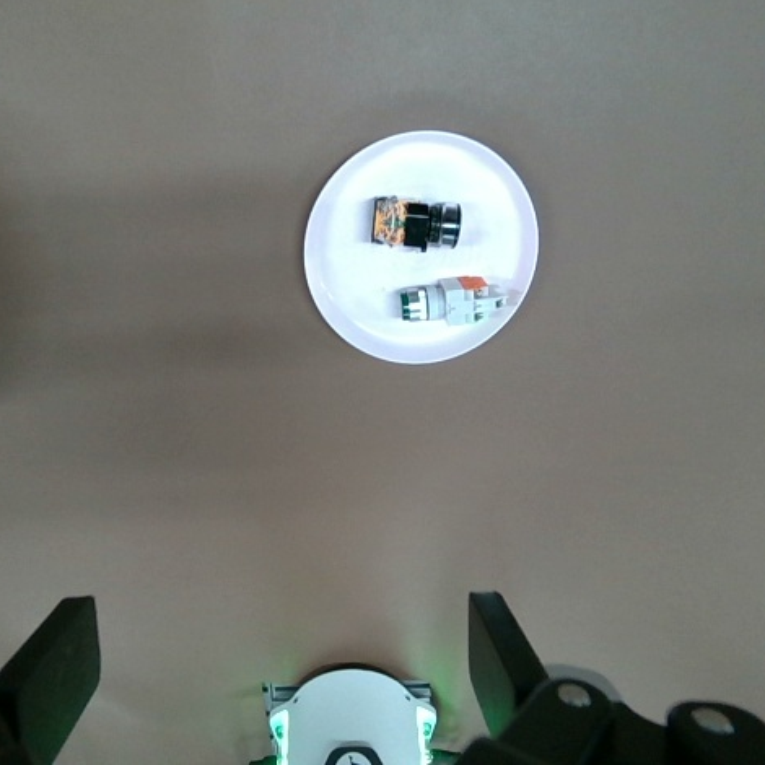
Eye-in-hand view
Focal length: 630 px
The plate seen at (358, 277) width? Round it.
0.18 m

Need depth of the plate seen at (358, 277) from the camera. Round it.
0.51 m

